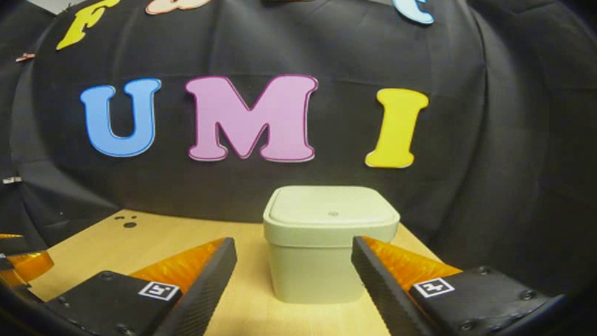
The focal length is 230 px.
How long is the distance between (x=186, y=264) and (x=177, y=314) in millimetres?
47

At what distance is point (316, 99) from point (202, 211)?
560 millimetres

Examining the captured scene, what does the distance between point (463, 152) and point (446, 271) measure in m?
0.793

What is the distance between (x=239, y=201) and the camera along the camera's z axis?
27.46 inches

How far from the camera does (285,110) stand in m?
0.582

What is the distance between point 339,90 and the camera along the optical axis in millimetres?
566

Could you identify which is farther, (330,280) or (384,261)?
(330,280)

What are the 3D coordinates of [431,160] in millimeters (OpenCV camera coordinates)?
(455, -29, 657)

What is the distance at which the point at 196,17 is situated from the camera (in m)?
0.448

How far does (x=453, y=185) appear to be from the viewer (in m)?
0.690

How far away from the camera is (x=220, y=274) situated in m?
0.106

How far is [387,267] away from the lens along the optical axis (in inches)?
3.91

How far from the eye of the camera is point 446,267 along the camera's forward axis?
8.4 cm

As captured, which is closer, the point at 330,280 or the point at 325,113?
the point at 330,280

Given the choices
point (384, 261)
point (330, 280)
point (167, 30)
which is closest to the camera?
point (384, 261)

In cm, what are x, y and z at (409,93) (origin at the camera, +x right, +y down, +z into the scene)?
(33.5, -25.0, 56.8)

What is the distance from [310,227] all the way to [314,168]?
14.48 inches
